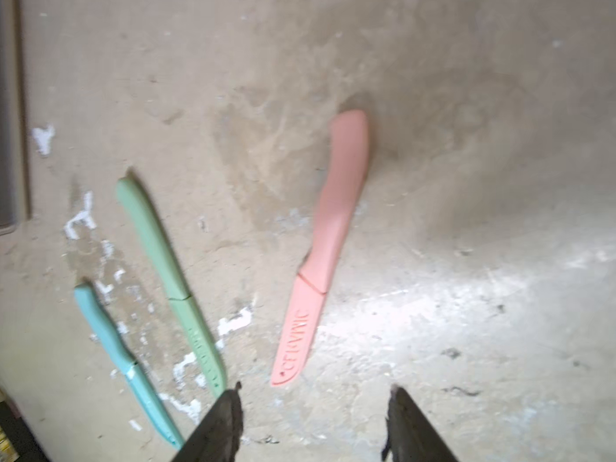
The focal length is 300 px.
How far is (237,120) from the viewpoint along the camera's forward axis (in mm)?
165

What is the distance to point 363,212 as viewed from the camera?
14.9cm

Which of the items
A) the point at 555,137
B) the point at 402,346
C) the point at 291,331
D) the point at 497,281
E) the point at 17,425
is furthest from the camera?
the point at 17,425

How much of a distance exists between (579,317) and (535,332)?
17 millimetres

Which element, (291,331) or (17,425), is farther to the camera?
(17,425)

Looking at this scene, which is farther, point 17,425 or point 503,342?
point 17,425

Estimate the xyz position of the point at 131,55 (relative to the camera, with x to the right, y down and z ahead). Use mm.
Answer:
(-108, -101, 185)

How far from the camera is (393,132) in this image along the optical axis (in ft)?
0.439

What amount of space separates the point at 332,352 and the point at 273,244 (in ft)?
0.234

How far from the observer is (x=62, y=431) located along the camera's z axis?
0.409 m

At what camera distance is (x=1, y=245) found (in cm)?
33.1

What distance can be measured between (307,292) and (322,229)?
0.036m

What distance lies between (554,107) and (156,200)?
222 mm

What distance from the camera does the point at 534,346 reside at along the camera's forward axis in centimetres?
13.2

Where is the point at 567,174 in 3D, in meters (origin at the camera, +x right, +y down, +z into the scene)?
(0.099, -0.020, 0.112)

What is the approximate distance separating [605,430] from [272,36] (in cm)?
22.9

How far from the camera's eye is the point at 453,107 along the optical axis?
0.400 feet

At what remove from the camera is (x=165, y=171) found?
0.198 m

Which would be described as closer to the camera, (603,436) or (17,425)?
(603,436)

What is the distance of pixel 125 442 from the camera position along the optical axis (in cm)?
33.5

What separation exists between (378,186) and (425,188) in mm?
21

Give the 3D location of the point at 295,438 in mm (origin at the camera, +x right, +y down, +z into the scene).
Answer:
(-9, 143, 215)

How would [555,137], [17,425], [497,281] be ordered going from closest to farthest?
[555,137] < [497,281] < [17,425]
